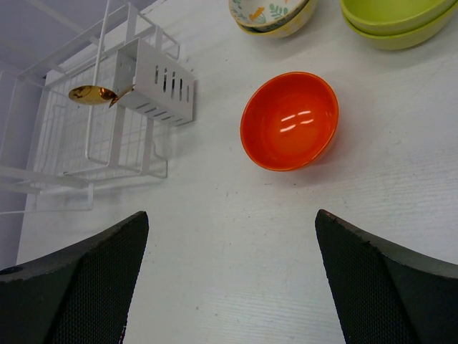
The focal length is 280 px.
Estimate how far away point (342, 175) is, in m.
0.310
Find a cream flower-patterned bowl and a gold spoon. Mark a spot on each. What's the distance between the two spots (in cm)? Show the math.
Cream flower-patterned bowl: pixel (265, 16), depth ≈ 38.4 cm
Gold spoon: pixel (88, 94), depth ≈ 31.5 cm
Offset across the image ≈ 24.4 cm
Depth offset = 38.4 - 31.5 = 6.9 cm
Distance = √(offset across the image² + depth offset²) = √(24.4² + 6.9²) = 25.4 cm
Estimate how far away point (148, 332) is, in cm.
41.5
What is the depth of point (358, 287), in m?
0.101
